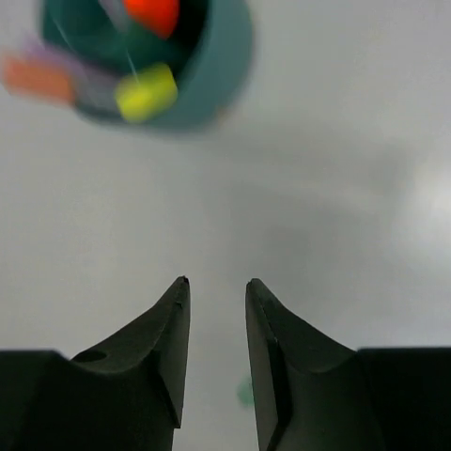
The distance separating the orange marker seen at (41, 80) from the fingertips is 20.3 centimeters.
The gap from the gripper tips to the orange-capped marker seen at (156, 14) is around 16.1 centimeters.
